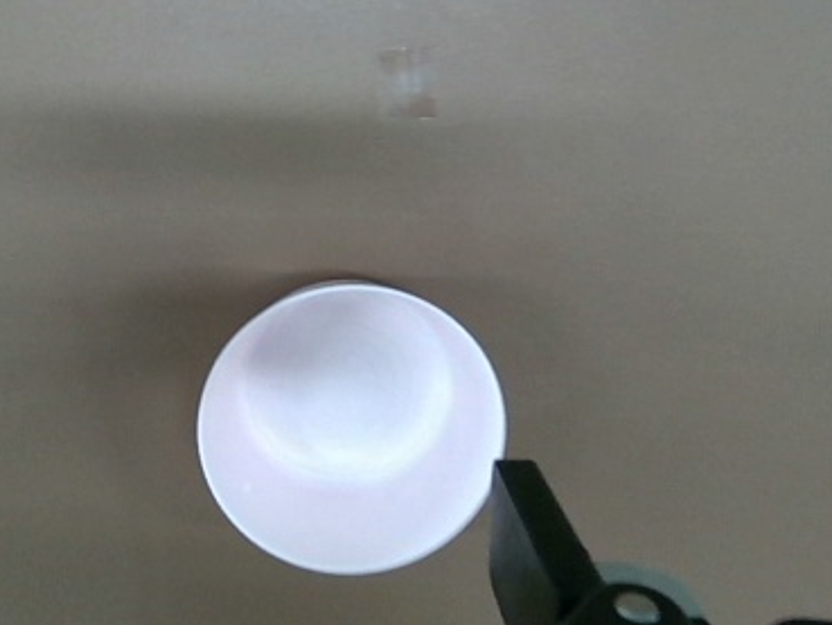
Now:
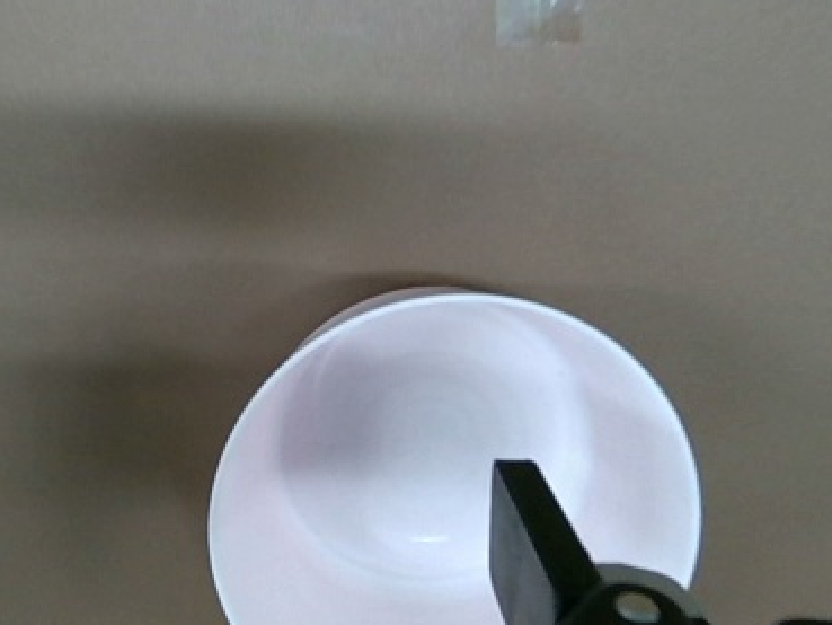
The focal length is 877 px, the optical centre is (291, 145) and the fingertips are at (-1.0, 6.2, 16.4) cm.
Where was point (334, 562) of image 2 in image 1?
[282, 464]
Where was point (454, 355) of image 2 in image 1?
[362, 325]
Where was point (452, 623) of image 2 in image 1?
[360, 504]
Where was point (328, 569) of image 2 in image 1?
[278, 468]
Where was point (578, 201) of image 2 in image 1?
[441, 223]
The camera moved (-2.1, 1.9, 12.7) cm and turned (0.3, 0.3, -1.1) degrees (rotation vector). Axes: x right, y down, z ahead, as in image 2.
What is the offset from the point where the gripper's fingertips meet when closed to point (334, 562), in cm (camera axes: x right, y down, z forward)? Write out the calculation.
Same point in image 1: (282, 464)
Lens distortion: small
Corrected for the turn = (282, 464) rotated by (-0.3, -0.3, 1.1) degrees = (271, 469)
Shift in y = 469 − 562 = -93 px
Pixels from centre = 469 − 145 = 324 px
Depth = (focal length × move down − pixels from centre × move ahead) / shift = (877 × 1.9 − 324 × 12.7) / (-93) = (1666.3 − 4114.8) / (-93) = -2448.5 / (-93) = 26.3 cm
Right of the camera = (x − centre x) × depth / focal length = (334 − 291) × 26.3 / 877 = 1.3 cm
Down from the camera = (y − centre y) × depth / focal length = (562 − 145) × 26.3 / 877 = 12.5 cm
From the fingertips = (right, down, depth) − fingertips = (1.3, 12.5, 26.3) − (-1.0, 6.2, 16.4) = (2.3, 6.3, 9.9) cm
Is that point where the fingertips would close? no
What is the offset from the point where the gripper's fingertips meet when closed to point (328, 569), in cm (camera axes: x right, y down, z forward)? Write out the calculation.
Same point in image 1: (278, 468)
Lens distortion: small
Corrected for the turn = (278, 468) rotated by (-0.3, -0.3, 1.1) degrees = (267, 473)
Shift in y = 473 − 569 = -96 px
Pixels from centre = 473 − 145 = 328 px
Depth = (focal length × move down − pixels from centre × move ahead) / shift = (877 × 1.9 − 328 × 12.7) / (-96) = (1666.3 − 4165.6) / (-96) = -2499.3 / (-96) = 26.0 cm
Right of the camera = (x − centre x) × depth / focal length = (328 − 291) × 26.0 / 877 = 1.1 cm
Down from the camera = (y − centre y) × depth / focal length = (569 − 145) × 26.0 / 877 = 12.6 cm
From the fingertips = (right, down, depth) − fingertips = (1.1, 12.6, 26.0) − (-1.0, 6.2, 16.4) = (2.1, 6.4, 9.6) cm
Is that point where the fingertips would close? no
